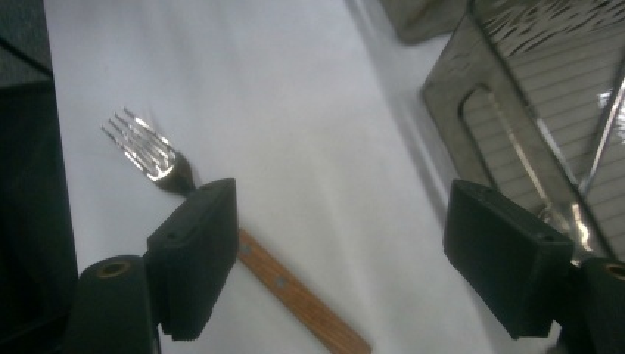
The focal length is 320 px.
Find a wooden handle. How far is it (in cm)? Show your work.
Pixel: (330, 329)
Endpoints: (289, 309), (307, 289)
Span in the image = √((307 - 289)² + (309 - 289)²) = 27 px
Actual span ≈ 1.5 cm
Distance = focal length · actual span / span in the image = 320 · 1.5 / 27 = 17.8 cm
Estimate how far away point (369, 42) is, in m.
0.23
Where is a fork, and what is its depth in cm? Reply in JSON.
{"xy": [161, 162], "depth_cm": 20.3}
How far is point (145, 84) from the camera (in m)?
0.22
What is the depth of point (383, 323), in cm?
18.1
